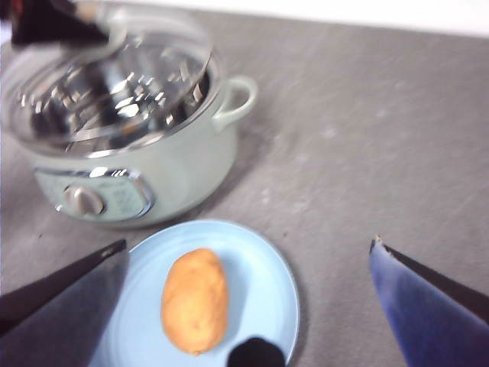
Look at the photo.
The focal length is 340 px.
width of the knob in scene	39 millimeters.
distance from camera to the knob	341 millimeters.
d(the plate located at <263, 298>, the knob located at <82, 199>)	207 millimeters.
